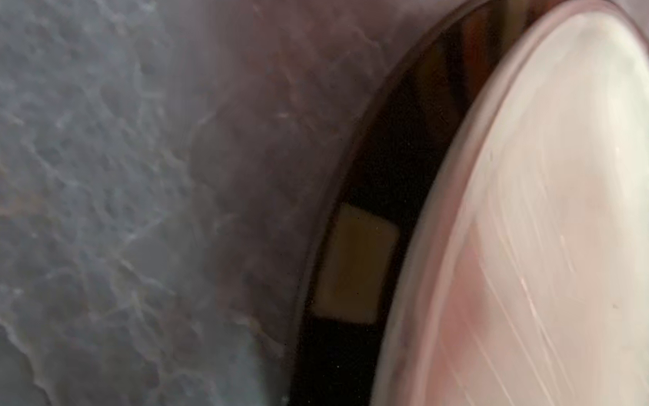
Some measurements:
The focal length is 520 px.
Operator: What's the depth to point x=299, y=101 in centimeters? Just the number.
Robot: 13.5
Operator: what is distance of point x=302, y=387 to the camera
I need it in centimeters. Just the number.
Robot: 10.7
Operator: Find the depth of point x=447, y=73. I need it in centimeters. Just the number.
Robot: 12.3
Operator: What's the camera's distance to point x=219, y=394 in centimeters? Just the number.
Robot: 12.8
